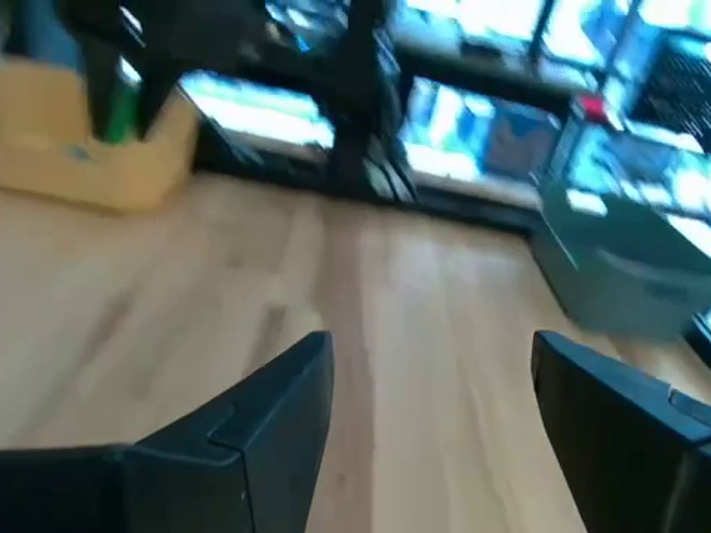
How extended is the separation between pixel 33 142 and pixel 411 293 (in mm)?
425

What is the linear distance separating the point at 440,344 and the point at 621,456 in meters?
0.315

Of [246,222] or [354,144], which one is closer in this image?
[246,222]

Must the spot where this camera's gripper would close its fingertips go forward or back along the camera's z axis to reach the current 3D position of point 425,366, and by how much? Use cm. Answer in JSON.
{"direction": "forward", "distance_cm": 24.8}

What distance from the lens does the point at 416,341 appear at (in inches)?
14.93

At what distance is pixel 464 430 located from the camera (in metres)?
0.310

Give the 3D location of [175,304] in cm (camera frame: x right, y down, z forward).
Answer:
(-13.0, 2.8, 36.3)

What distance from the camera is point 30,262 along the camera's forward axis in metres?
0.372

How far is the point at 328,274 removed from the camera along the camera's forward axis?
435mm

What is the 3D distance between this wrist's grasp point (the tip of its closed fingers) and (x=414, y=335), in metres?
0.280

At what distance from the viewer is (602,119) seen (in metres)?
2.013

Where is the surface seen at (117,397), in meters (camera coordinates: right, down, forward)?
(-0.135, 0.075, 0.285)

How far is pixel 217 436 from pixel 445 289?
404 mm

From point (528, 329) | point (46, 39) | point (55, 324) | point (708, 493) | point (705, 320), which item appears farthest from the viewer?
point (46, 39)

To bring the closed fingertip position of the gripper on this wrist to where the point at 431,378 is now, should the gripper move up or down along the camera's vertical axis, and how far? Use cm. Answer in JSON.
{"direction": "down", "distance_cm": 6.2}

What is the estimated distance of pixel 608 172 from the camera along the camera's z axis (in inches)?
121.95

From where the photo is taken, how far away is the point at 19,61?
511 mm

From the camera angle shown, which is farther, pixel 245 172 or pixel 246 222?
pixel 245 172

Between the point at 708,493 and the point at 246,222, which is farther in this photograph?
the point at 246,222

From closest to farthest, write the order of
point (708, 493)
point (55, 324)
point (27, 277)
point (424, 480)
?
point (708, 493), point (424, 480), point (55, 324), point (27, 277)

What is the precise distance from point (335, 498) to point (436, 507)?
0.056m

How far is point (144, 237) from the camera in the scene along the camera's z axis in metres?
0.430

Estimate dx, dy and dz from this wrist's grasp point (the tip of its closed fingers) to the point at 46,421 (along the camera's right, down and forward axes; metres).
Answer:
(-0.181, 0.063, 0.157)

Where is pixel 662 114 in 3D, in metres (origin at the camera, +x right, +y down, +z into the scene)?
(1.291, -0.639, 1.921)

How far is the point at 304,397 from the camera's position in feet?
0.271

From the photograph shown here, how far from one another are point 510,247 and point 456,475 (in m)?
0.341

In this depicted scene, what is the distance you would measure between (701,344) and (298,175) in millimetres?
457
